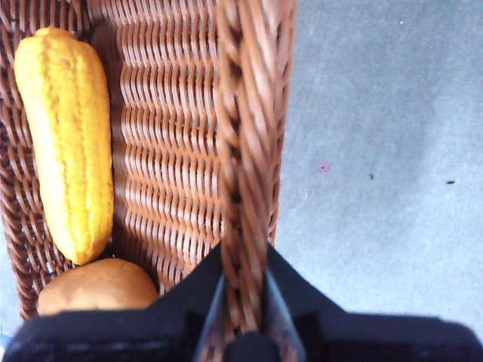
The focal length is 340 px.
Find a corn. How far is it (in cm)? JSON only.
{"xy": [66, 139], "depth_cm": 18.9}
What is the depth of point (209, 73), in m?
0.164
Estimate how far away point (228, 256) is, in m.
0.103
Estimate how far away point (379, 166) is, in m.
0.260
